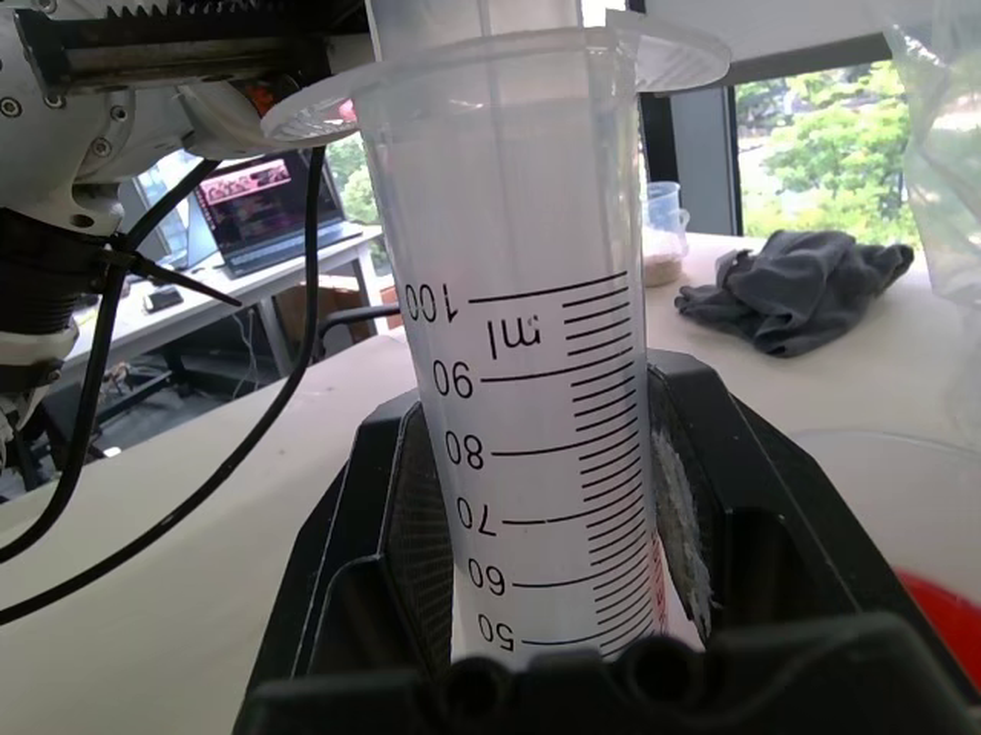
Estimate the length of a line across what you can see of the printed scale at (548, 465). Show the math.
True size ≈ 2.9 cm
Endpoints: (441, 477), (649, 454)
Size in the image = √((649 - 441)² + (477 - 454)²) = 209 px
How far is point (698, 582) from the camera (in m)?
0.069
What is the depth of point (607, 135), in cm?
7.2
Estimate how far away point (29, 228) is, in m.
0.198
